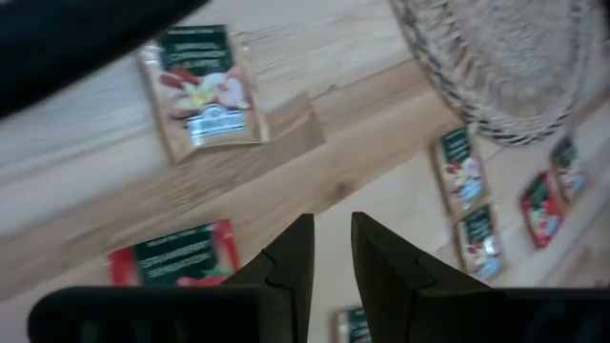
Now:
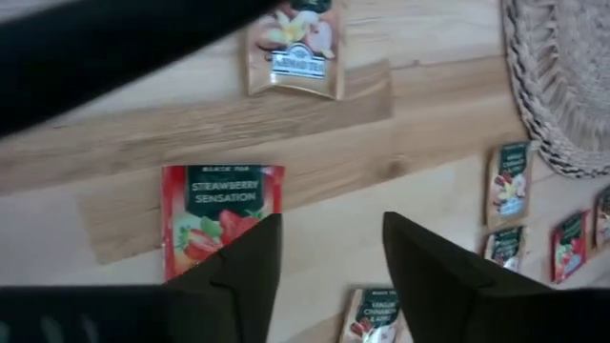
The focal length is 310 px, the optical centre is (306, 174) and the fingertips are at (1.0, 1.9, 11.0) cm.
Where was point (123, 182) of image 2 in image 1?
[72, 279]
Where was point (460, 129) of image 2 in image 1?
[396, 133]
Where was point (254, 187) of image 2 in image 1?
[204, 247]
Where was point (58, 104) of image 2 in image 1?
out of view
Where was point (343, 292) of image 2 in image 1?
[328, 318]
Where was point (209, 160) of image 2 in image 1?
[154, 234]
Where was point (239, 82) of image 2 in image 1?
[165, 154]
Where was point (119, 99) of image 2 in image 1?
[47, 203]
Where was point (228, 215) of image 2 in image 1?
[185, 281]
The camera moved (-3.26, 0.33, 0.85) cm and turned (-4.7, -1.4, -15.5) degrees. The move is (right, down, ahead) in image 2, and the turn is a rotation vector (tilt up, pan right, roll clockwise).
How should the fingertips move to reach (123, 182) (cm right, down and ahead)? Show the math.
Same point in image 1: (72, 279)
Lens distortion: small
With the camera's turn undone = (72, 279) rotated by (4.7, 1.4, 15.5) degrees = (72, 188)
Disparity in x = 72 - 123 = -51 px
Pixels from centre = 72 - 306 = -234 px
Depth = (focal length · move right - pixels from centre · move ahead) / disparity = (310 · (-3.26) - (-234) · 0.85) / (-51) = (-1010.6 - (-198.9)) / (-51) = -811.7 / (-51) = 15.9 cm
Right of the camera = (x - centre x) · depth / focal length = (123 - 306) · 15.9 / 310 = -9.4 cm
Down from the camera = (y - centre y) · depth / focal length = (182 - 174) · 15.9 / 310 = 0.4 cm
Offset = (right, down, depth) - fingertips = (-9.4, 0.4, 15.9) - (1.0, 1.9, 11.0) = (-10.4, -1.5, 4.9) cm
Between the fingers? no
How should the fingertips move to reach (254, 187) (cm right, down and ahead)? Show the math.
Same point in image 1: (204, 247)
Lens distortion: small
With the camera's turn undone = (204, 247) rotated by (4.7, 1.4, 15.5) degrees = (201, 192)
Disparity in x = 201 - 254 = -53 px
Pixels from centre = 201 - 306 = -105 px
Depth = (focal length · move right - pixels from centre · move ahead) / disparity = (310 · (-3.26) - (-105) · 0.85) / (-53) = (-1010.6 - (-89.25)) / (-53) = -921.35 / (-53) = 17.4 cm
Right of the camera = (x - centre x) · depth / focal length = (254 - 306) · 17.4 / 310 = -2.9 cm
Down from the camera = (y - centre y) · depth / focal length = (187 - 174) · 17.4 / 310 = 0.7 cm
Offset = (right, down, depth) - fingertips = (-2.9, 0.7, 17.4) - (1.0, 1.9, 11.0) = (-3.9, -1.2, 6.4) cm
Between the fingers? no
